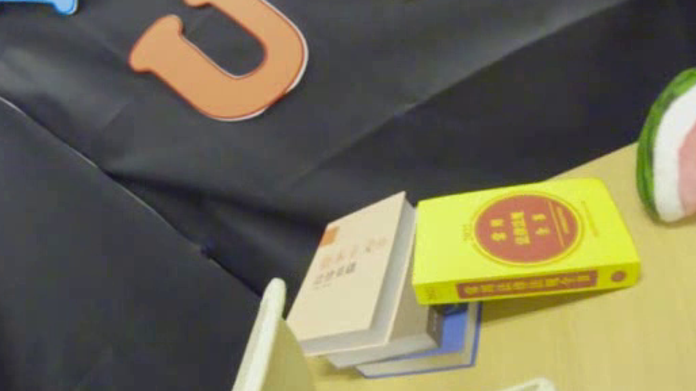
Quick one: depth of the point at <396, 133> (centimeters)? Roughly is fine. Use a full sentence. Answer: The point at <396, 133> lies at roughly 83 cm from the camera.
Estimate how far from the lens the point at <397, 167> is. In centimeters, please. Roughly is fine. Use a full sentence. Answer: The depth at the point at <397, 167> is 86 cm.
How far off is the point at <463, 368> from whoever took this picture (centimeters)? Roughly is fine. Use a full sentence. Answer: The estimated depth of the point at <463, 368> from the camera is 48 cm.
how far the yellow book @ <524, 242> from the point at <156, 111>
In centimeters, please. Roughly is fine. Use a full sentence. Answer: The yellow book @ <524, 242> and the point at <156, 111> are 79 cm apart.
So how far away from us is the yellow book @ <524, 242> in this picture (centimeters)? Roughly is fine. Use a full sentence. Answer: The yellow book @ <524, 242> lies at roughly 49 cm from the camera.
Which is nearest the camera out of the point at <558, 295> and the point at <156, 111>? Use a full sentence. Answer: Comparing the point at <558, 295> and the point at <156, 111>, the smaller distance from the camera belongs to the point at <558, 295>.
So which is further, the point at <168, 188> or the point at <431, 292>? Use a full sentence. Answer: For the point at <168, 188> versus the point at <431, 292>, the deeper object is the point at <168, 188>.
